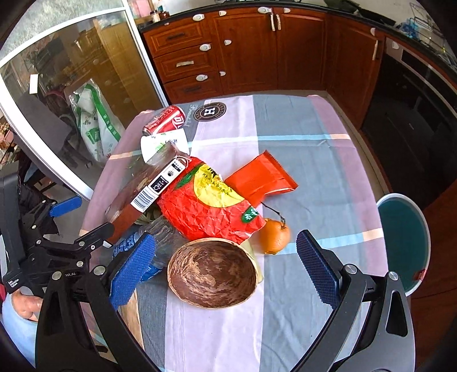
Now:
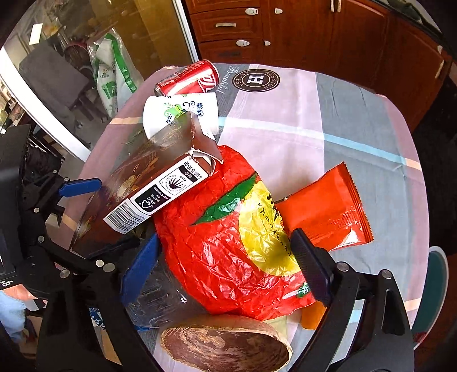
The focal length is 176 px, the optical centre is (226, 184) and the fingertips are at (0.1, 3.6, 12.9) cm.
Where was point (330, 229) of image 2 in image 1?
[262, 184]
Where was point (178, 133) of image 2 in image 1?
[165, 151]
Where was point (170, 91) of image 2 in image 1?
[154, 131]
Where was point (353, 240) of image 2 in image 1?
[280, 188]
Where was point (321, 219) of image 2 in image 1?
[254, 180]
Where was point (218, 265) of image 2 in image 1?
[185, 206]
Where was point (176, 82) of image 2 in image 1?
[158, 125]
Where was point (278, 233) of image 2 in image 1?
[216, 184]
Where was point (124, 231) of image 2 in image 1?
[143, 209]
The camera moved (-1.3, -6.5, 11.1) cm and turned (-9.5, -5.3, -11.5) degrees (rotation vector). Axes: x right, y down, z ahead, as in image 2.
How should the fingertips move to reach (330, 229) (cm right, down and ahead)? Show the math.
In image 1: (262, 184)
Lens distortion: too large to triangulate
Estimated depth ≈ 12.6 cm
Right of the camera ≈ 8.8 cm
Down from the camera ≈ 3.8 cm
From the fingertips = (right, down, depth) - fingertips = (8.8, 3.8, 12.6) - (0.1, 3.6, 12.9) = (8.7, 0.2, -0.3) cm
Would the fingertips close on that exact spot? no
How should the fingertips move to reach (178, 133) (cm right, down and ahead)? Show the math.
In image 1: (165, 151)
Lens distortion: too large to triangulate
Estimated depth ≈ 12.5 cm
Right of the camera ≈ -3.6 cm
Down from the camera ≈ -3.8 cm
From the fingertips = (right, down, depth) - fingertips = (-3.6, -3.8, 12.5) - (0.1, 3.6, 12.9) = (-3.7, -7.4, -0.4) cm
Would the fingertips close on that exact spot? no
